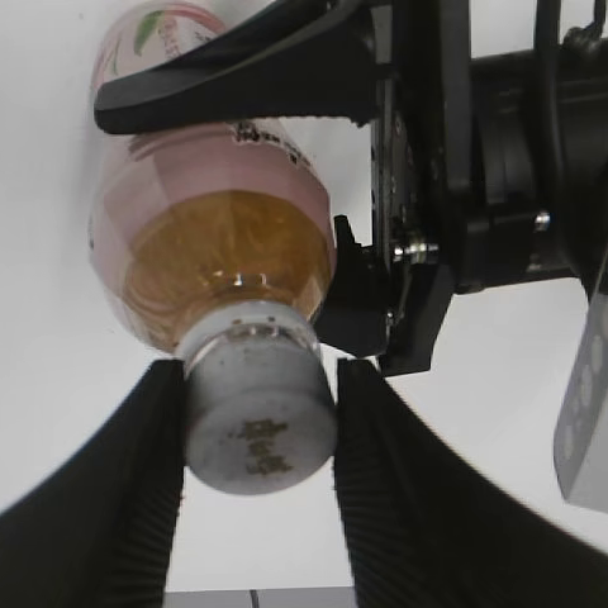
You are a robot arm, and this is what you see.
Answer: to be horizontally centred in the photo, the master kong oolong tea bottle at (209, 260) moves right.
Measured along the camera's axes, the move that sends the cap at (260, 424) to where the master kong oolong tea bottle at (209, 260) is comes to 0.4 inches left, 1.1 inches up and 1.0 inches forward.
